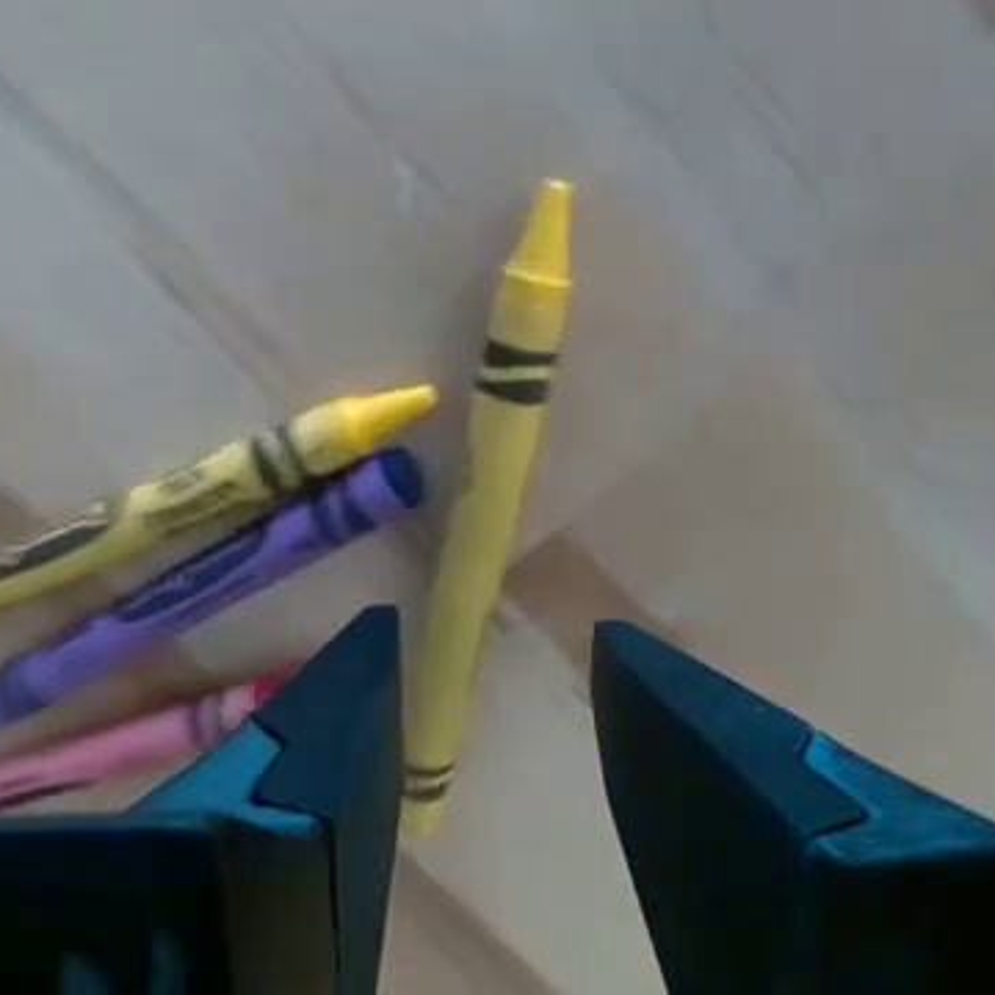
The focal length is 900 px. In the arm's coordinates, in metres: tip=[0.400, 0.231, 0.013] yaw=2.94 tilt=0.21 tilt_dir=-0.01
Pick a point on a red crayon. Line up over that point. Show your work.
Red crayon: pixel (150, 742)
Spot straight below the gripper: (530, 599)
Gap right in the image ≈ -0.055 m
Gap up in the image ≈ -0.027 m
Image right, in the arm's axes = (cos(yaw), sin(yaw)) = (cos(2.94), sin(2.94)) = (-0.980, 0.200)
Image up, in the arm's axes = (-sin(yaw), cos(yaw)) = (-0.200, -0.980)
Move = gap right * image right + gap up * image up = -0.055 * (-0.980, 0.200) + (-0.027) * (-0.200, -0.980) = (0.059, 0.015) m
Goal = tip + move = (0.400, 0.231) + (0.059, 0.015) = (0.459, 0.246) m
Distance to move = sqrt(0.059^2 + 0.015^2) = 0.061 m
Lined up before the move (within 0.02 m)? 0.061 >= 0.02, so no
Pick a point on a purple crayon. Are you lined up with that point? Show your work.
Purple crayon: pixel (371, 493)
Spot straight below the gripper: (530, 599)
Gap right in the image ≈ -0.020 m
Gap up in the image ≈ 0.016 m
Image right, in the arm's axes = (cos(yaw), sin(yaw)) = (cos(2.94), sin(2.94)) = (-0.980, 0.200)
Image up, in the arm's axes = (-sin(yaw), cos(yaw)) = (-0.200, -0.980)
Move = gap right * image right + gap up * image up = -0.020 * (-0.980, 0.200) + 0.016 * (-0.200, -0.980) = (0.016, -0.020) m
Goal = tip + move = (0.400, 0.231) + (0.016, -0.020) = (0.416, 0.211) m
Distance to move = sqrt(0.016^2 + (-0.020)^2) = 0.026 m
Lined up (within 0.02 m)? 0.026 >= 0.02, so no
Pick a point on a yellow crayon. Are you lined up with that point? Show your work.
Yellow crayon: pixel (532, 305)
Spot straight below the gripper: (530, 599)
Gap right in the image ≈ -0.001 m
Gap up in the image ≈ 0.040 m
Image right, in the arm's axes = (cos(yaw), sin(yaw)) = (cos(2.94), sin(2.94)) = (-0.980, 0.200)
Image up, in the arm's axes = (-sin(yaw), cos(yaw)) = (-0.200, -0.980)
Move = gap right * image right + gap up * image up = -0.001 * (-0.980, 0.200) + 0.040 * (-0.200, -0.980) = (-0.007, -0.039) m
Goal = tip + move = (0.400, 0.231) + (-0.007, -0.039) = (0.393, 0.192) m
Distance to move = sqrt((-0.007)^2 + (-0.039)^2) = 0.040 m
Lined up (within 0.02 m)? 0.040 >= 0.02, so no
